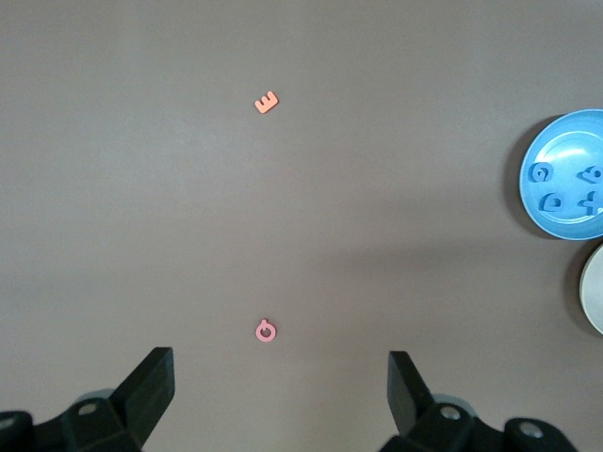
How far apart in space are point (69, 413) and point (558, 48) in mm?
716

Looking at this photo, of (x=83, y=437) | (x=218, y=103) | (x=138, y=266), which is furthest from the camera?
(x=138, y=266)

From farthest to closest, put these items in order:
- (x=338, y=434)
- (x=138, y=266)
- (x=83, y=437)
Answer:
(x=338, y=434), (x=138, y=266), (x=83, y=437)

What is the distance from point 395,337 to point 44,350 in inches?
23.62

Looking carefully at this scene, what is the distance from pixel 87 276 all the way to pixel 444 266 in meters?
0.591

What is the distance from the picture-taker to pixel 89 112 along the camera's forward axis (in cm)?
56.2

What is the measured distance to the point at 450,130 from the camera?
56.8 cm

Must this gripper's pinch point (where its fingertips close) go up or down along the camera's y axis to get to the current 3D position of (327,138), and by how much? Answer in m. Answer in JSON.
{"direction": "up", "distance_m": 0.204}

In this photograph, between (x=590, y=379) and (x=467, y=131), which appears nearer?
(x=467, y=131)

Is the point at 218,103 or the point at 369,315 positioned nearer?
the point at 218,103

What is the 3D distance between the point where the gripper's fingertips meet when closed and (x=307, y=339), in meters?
0.471

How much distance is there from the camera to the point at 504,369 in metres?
0.627

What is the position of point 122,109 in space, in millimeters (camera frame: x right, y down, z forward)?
(-281, -187, 562)

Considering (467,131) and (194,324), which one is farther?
(194,324)

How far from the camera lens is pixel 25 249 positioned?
0.594 meters

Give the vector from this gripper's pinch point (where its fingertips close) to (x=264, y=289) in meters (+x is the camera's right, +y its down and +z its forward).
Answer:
(-0.056, 0.036, 0.441)

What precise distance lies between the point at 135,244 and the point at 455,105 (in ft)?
1.820

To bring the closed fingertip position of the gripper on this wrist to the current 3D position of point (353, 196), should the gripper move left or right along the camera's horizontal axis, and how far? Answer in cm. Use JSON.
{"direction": "right", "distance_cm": 8.9}

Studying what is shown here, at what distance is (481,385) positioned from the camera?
631 mm

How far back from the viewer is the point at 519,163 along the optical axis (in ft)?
1.891

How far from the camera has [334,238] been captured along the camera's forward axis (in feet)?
1.944

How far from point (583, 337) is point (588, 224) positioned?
0.199 metres

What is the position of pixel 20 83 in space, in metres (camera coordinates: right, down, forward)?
(-0.435, -0.225, 0.555)

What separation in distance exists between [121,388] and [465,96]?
59.8 centimetres

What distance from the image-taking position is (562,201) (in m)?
0.579

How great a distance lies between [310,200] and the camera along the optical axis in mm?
583

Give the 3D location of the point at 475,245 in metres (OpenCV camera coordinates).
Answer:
(0.280, 0.025, 0.595)
